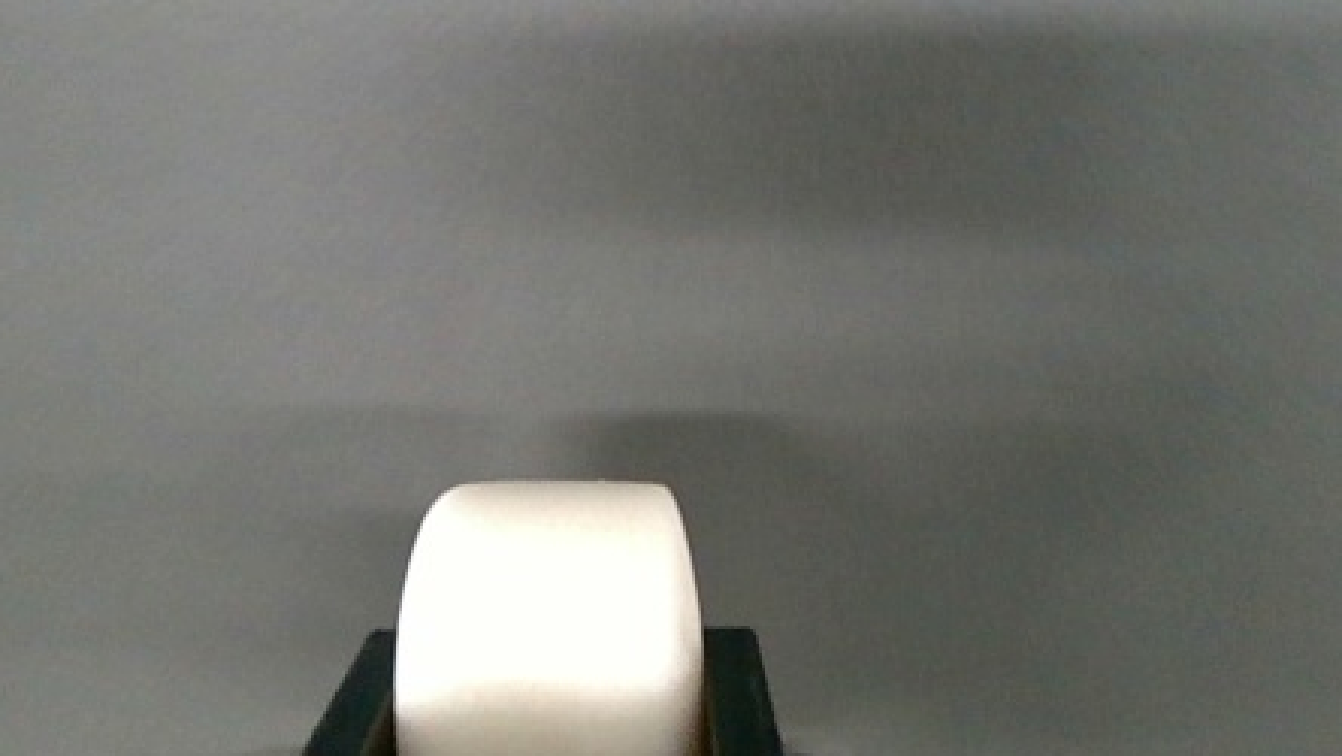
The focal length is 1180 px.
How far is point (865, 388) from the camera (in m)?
0.20
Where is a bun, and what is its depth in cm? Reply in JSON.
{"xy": [545, 715], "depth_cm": 13.2}
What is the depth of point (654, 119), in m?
0.18
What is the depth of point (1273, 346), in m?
0.19
